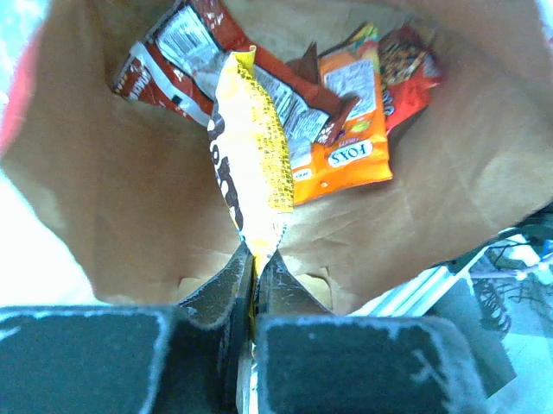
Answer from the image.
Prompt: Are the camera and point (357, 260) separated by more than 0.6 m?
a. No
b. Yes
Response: a

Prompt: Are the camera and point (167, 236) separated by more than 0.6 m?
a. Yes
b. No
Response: b

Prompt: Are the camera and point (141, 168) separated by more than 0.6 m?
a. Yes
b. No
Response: b

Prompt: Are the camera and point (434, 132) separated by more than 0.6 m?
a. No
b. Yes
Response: a

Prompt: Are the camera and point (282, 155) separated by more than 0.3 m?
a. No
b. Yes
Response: a

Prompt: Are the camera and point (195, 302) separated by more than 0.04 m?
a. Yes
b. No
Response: a

